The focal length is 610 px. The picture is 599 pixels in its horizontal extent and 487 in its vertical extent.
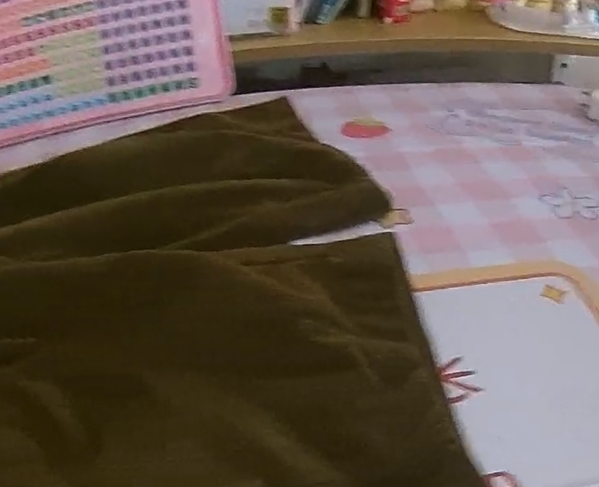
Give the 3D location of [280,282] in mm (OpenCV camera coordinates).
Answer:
(-9, 18, 288)

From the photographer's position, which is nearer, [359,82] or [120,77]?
[120,77]

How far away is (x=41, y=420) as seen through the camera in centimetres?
24.0

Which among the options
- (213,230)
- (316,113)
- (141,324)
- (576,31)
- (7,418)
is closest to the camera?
(7,418)

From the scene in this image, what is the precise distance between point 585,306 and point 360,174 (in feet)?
0.53

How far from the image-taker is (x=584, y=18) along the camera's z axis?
0.61m

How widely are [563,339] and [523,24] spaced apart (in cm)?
45.6

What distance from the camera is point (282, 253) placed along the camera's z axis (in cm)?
31.3

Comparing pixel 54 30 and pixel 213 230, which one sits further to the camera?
pixel 54 30

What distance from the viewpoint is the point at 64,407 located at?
0.25m

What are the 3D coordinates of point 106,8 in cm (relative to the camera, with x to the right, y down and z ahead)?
(-17.6, -22.5, 52.9)

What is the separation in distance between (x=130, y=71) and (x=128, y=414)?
387 mm

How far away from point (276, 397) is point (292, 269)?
76mm

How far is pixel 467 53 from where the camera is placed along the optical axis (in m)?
0.63

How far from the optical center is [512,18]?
24.20 inches

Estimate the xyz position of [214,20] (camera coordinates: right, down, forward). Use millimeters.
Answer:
(-77, -210, 546)

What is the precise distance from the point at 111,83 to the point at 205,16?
104 millimetres

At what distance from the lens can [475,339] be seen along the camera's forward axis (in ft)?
0.92

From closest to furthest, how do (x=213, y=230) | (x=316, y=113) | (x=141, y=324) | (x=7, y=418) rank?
(x=7, y=418) < (x=141, y=324) < (x=213, y=230) < (x=316, y=113)

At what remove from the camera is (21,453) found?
0.23 metres

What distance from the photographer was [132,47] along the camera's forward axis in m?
0.54

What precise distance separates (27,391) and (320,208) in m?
0.19

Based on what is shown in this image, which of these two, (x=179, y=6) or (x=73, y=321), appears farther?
(x=179, y=6)
